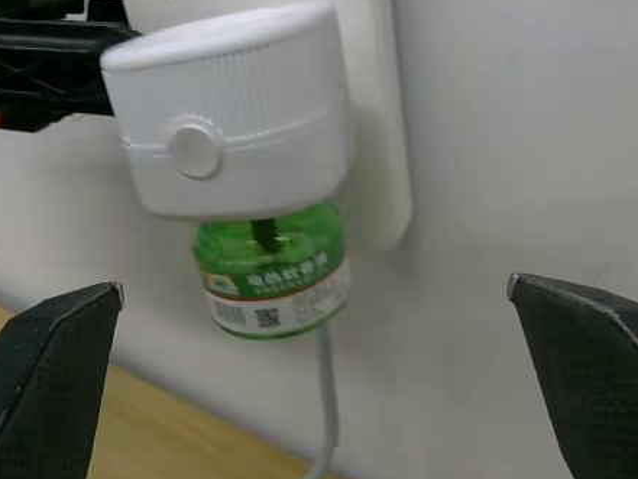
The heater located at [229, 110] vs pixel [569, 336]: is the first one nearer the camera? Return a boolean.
false
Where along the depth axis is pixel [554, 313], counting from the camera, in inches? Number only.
3.7
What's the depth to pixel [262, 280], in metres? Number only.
0.148
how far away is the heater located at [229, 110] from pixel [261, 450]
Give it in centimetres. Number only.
31.2
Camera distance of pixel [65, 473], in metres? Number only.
0.073
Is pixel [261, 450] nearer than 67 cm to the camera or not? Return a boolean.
true
